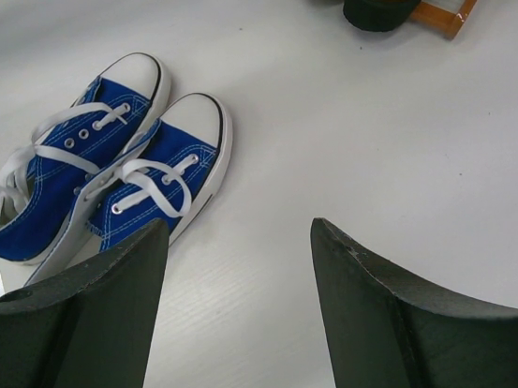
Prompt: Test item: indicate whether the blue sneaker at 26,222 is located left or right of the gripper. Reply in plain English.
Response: In the photo, the blue sneaker at 26,222 is found to the left of the gripper.

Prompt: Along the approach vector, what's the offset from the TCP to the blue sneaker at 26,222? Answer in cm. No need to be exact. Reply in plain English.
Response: The approach depth from the fingertips to the blue sneaker at 26,222 is about 9cm.

